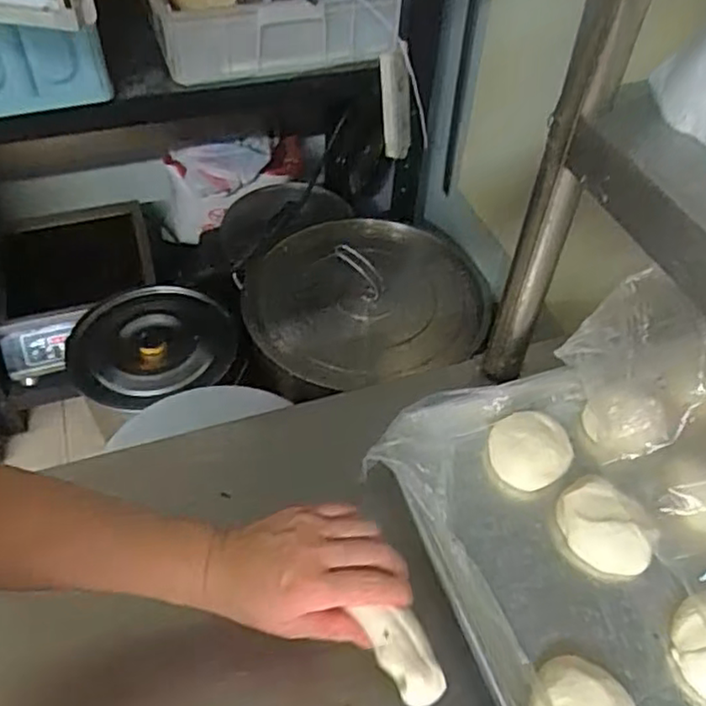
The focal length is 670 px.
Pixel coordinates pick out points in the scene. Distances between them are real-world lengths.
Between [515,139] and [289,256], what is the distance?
0.510m

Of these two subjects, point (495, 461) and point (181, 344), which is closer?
point (495, 461)

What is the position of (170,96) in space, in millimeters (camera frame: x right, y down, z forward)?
(-315, -443, 1151)

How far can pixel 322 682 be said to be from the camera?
1.672 ft

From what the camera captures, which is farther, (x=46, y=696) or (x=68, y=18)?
(x=68, y=18)

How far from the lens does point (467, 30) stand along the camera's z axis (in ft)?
3.685

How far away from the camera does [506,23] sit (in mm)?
1120

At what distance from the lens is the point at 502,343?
650 millimetres

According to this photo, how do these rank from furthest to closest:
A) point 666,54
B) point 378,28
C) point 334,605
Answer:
point 378,28, point 666,54, point 334,605

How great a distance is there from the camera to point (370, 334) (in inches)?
49.87

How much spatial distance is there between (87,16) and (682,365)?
2.352 feet

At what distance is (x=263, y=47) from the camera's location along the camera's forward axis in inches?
45.51

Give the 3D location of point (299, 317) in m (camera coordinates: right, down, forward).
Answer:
(-0.106, -0.071, 1.331)

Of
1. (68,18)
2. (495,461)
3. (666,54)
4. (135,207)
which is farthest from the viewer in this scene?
(135,207)

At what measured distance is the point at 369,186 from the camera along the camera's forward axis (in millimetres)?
1765

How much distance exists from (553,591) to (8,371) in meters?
1.363

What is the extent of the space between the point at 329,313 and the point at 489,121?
48.6 cm

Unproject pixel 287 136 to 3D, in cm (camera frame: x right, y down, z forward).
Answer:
(-17.1, -55.9, 172.4)

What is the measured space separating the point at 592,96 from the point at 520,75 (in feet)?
2.732

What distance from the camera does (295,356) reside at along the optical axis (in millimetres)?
1283

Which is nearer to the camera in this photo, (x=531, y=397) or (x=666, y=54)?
(x=666, y=54)

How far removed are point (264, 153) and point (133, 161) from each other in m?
0.370

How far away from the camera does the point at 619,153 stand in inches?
17.20
